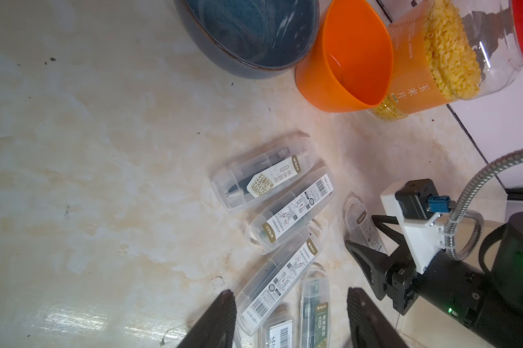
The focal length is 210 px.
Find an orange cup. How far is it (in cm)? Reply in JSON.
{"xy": [364, 54], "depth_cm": 28.9}
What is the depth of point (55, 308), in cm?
16.8
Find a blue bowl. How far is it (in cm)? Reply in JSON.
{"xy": [255, 37], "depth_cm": 24.5}
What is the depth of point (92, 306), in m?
0.179
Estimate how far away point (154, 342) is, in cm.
20.1
